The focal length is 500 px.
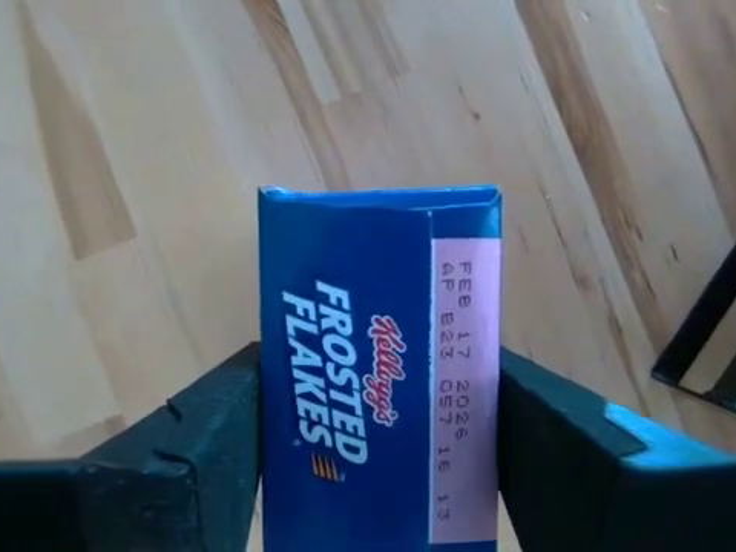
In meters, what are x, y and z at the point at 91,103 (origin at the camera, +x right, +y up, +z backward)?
(-0.120, 0.075, -0.207)

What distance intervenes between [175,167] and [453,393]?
0.170 m

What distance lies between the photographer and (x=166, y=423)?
0.218 feet

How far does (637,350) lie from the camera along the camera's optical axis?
210 mm

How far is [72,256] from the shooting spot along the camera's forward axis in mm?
210

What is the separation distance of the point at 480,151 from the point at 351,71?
6.2cm

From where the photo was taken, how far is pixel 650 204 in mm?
208

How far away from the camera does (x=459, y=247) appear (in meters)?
0.081

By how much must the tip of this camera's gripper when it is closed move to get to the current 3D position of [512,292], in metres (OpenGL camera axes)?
(0.057, 0.012, -0.100)

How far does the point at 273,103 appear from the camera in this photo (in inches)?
8.14

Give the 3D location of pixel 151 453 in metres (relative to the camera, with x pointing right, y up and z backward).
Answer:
(-0.026, -0.022, -0.059)

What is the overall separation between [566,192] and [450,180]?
0.154 feet

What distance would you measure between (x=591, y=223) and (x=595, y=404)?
5.82 inches

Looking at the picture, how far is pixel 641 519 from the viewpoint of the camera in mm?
58

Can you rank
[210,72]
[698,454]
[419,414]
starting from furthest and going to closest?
[210,72]
[419,414]
[698,454]

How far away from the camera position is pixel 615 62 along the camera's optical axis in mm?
205

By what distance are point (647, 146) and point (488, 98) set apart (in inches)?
2.59

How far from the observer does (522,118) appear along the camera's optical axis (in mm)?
206

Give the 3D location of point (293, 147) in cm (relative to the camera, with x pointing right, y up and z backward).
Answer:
(-3.1, 5.4, -20.7)

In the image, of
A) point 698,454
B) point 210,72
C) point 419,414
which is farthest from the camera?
point 210,72

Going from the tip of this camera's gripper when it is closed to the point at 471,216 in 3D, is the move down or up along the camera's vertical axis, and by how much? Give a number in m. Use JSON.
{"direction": "up", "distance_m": 0.028}

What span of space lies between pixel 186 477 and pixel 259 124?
177 mm

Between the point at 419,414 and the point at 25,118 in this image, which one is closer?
the point at 419,414

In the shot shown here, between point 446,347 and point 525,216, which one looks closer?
point 446,347

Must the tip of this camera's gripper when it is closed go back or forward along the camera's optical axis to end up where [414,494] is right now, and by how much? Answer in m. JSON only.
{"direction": "back", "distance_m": 0.025}

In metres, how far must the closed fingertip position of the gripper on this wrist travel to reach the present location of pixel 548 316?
0.123
